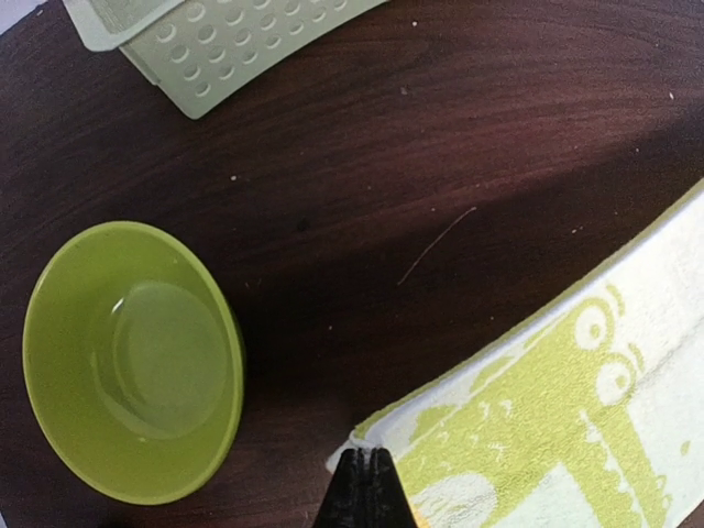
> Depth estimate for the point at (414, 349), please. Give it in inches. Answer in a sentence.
The estimated depth of the point at (414, 349) from the camera is 6.6 in.
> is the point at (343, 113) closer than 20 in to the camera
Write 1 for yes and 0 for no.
1
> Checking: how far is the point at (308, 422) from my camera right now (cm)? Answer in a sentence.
The point at (308, 422) has a depth from the camera of 16.4 cm.
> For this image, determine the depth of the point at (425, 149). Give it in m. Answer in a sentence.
The point at (425, 149) appears at a camera distance of 0.180 m.
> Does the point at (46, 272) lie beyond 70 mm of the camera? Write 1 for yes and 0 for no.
1
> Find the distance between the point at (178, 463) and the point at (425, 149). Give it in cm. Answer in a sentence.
In the real scene, the point at (178, 463) and the point at (425, 149) are separated by 18.7 cm, point to point.
